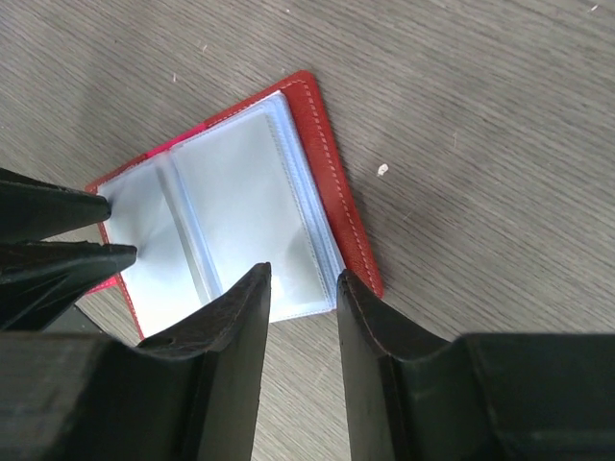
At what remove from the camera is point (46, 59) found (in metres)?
0.219

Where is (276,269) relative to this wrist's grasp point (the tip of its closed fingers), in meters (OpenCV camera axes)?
(-0.013, 0.001, 0.031)

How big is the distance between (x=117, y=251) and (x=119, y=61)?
3.94 inches

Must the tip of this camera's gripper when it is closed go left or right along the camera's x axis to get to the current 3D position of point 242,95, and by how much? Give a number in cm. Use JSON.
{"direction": "left", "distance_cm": 2.8}

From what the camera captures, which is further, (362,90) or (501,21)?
(362,90)

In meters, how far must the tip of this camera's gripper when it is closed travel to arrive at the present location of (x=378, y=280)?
0.036

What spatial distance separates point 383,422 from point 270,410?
0.163 m

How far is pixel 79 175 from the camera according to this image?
0.229 m

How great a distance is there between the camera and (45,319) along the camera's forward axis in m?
0.177

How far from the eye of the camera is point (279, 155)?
0.166 meters

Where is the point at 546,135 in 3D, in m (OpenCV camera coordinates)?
(0.083, -0.033, 0.130)

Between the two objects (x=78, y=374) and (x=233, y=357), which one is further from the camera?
(x=233, y=357)

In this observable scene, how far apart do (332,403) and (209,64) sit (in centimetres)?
17.7

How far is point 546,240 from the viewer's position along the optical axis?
0.137m

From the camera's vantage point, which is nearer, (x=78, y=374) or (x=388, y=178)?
(x=78, y=374)

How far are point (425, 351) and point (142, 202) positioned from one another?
17.8 cm

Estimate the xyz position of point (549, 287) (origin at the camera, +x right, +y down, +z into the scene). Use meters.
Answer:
(0.090, 0.022, 0.140)

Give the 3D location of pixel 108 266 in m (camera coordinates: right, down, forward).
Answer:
(-0.102, 0.018, 0.190)

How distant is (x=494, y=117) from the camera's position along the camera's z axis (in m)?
0.135

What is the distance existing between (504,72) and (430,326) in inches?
4.03

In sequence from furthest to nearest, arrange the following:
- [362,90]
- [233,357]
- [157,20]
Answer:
[157,20] → [362,90] → [233,357]

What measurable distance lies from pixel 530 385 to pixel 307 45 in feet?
0.509

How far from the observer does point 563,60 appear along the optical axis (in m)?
0.123

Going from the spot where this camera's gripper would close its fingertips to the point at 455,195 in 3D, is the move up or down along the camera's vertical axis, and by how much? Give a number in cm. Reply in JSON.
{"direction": "up", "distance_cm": 3.1}

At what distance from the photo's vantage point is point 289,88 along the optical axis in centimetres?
16.1

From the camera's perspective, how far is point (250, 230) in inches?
7.12

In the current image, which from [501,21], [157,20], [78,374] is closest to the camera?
[78,374]
